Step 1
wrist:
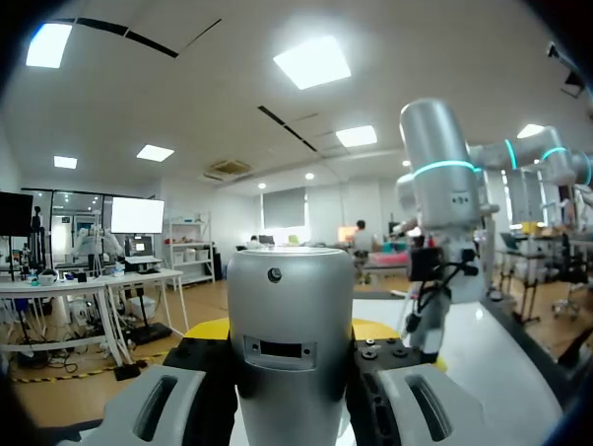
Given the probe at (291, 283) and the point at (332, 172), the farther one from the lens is the point at (332, 172).
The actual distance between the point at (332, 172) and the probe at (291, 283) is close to four hundred eighty-six centimetres.
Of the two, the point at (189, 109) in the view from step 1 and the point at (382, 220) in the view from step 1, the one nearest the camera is the point at (189, 109) in the view from step 1.
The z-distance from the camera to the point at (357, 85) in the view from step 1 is one hundred ninety-three centimetres.
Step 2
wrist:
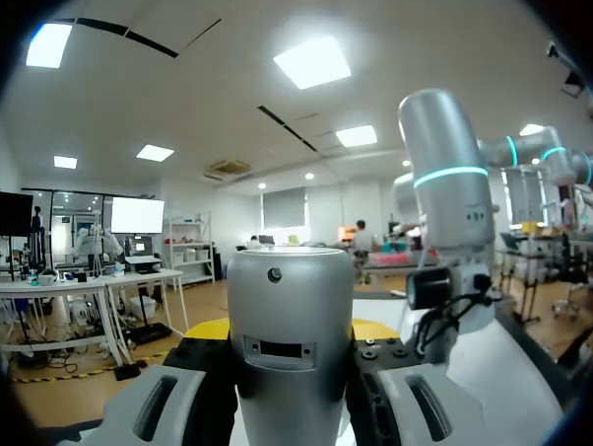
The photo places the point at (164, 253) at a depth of four hundred one centimetres.
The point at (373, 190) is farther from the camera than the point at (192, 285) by seventy-five centimetres.
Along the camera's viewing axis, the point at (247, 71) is one hundred sixty-six centimetres out.
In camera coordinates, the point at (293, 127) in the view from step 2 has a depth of two hundred ninety-two centimetres.
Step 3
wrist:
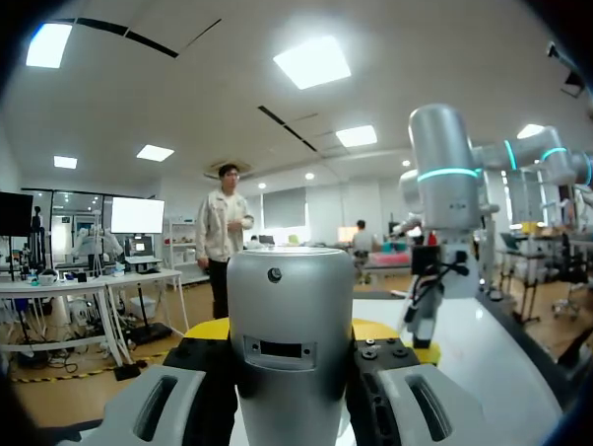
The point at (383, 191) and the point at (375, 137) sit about one hundred eighty-eight centimetres from each other.
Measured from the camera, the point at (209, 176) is four hundred fifty-eight centimetres away.
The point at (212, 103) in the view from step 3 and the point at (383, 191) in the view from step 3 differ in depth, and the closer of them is the point at (212, 103) in the view from step 3.
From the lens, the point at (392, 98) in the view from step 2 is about two hundred ten centimetres away.
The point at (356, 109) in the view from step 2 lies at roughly two hundred forty-three centimetres from the camera.
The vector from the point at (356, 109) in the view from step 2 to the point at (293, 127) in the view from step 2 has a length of ninety-nine centimetres.
